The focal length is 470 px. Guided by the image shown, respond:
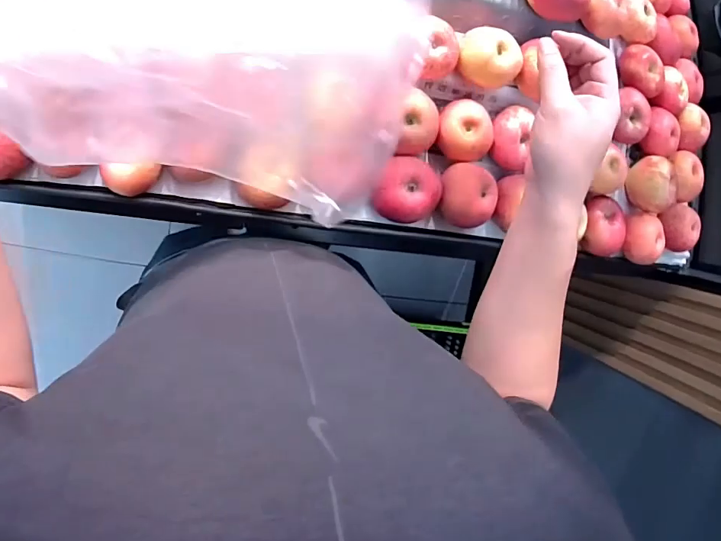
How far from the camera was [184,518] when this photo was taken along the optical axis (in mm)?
172

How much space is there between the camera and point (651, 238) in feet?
1.99

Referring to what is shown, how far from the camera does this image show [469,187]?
553mm

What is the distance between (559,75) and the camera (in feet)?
1.05

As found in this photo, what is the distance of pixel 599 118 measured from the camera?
31.7 centimetres

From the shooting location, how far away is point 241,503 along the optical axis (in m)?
0.19

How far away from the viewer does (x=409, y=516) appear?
207 mm

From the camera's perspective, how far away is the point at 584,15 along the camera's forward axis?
50.0 centimetres

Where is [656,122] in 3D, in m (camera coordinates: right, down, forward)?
(0.479, -0.202, 0.595)

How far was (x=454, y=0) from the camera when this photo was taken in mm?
512

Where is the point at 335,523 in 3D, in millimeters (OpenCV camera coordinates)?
(-5, 116, 195)

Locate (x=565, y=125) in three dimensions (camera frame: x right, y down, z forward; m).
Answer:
(0.161, -0.102, 0.320)
